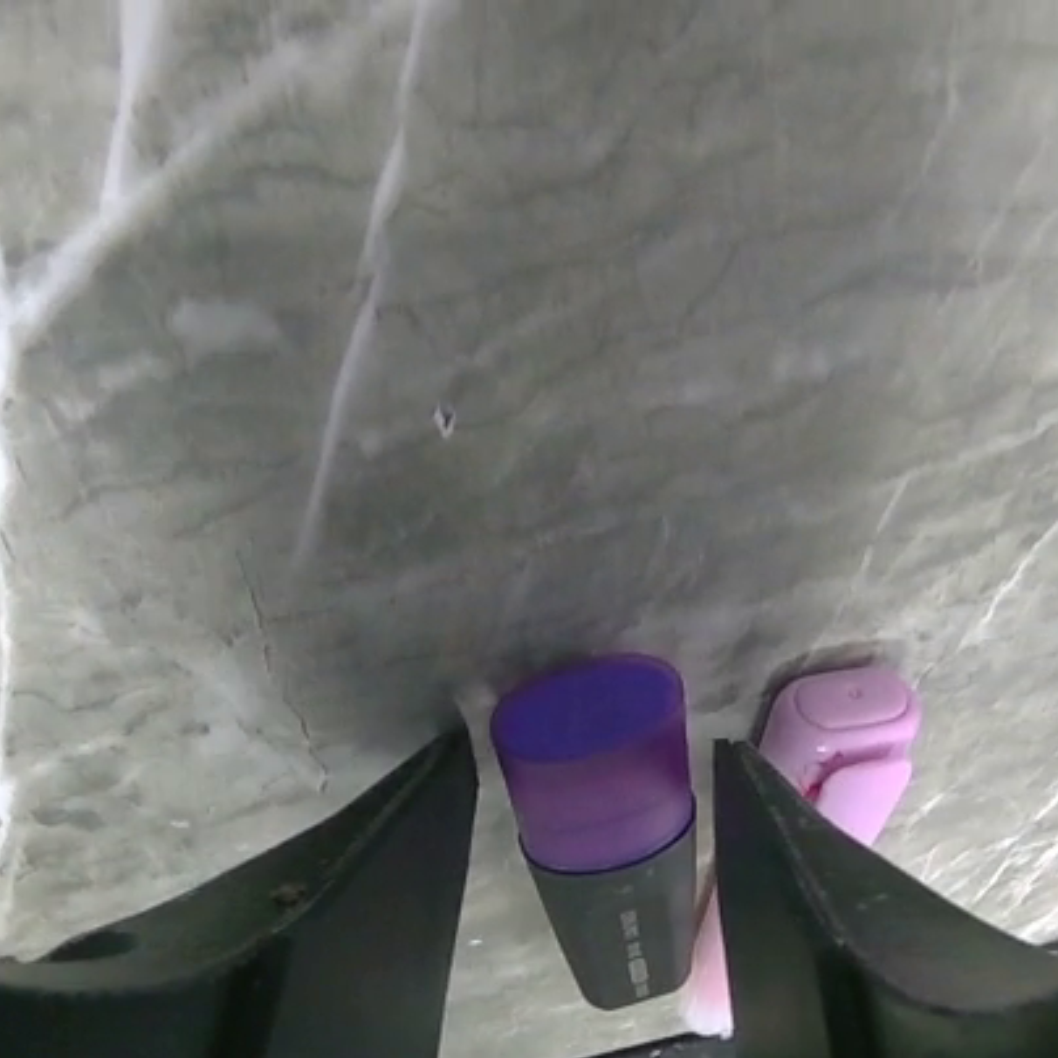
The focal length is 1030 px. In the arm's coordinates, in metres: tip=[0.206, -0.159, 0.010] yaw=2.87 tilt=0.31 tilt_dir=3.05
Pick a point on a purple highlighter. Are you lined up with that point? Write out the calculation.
Purple highlighter: at (590, 734)
Going straight down, the gripper lands at: (589, 756)
Error right in the image: about -0.001 m
Error up in the image: about 0.015 m
Image right, in the arm's axes = (cos(yaw), sin(yaw)) = (cos(2.87), sin(2.87)) = (-0.963, 0.268)
Image up, in the arm's axes = (-sin(yaw), cos(yaw)) = (-0.268, -0.963)
Move = error right * image right + error up * image up = -0.001 * (-0.963, 0.268) + 0.015 * (-0.268, -0.963) = (-0.003, -0.015) m
Target = tip + move = (0.206, -0.159) + (-0.003, -0.015) = (0.203, -0.174) m
Distance to move = sqrt((-0.003)^2 + (-0.015)^2) = 0.015 m
Lined up (within 0.02 m)? 0.015 < 0.02, so yes
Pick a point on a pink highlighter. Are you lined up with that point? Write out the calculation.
Pink highlighter: at (839, 731)
Going straight down, the gripper lands at: (589, 756)
Error right in the image: about 0.036 m
Error up in the image: about 0.000 m
Image right, in the arm's axes = (cos(yaw), sin(yaw)) = (cos(2.87), sin(2.87)) = (-0.963, 0.268)
Image up, in the arm's axes = (-sin(yaw), cos(yaw)) = (-0.268, -0.963)
Move = error right * image right + error up * image up = 0.036 * (-0.963, 0.268) + 0.000 * (-0.268, -0.963) = (-0.035, 0.010) m
Target = tip + move = (0.206, -0.159) + (-0.035, 0.010) = (0.171, -0.149) m
Distance to move = sqrt((-0.035)^2 + 0.010^2) = 0.036 m
Lined up (within 0.02 m)? 0.036 >= 0.02, so no
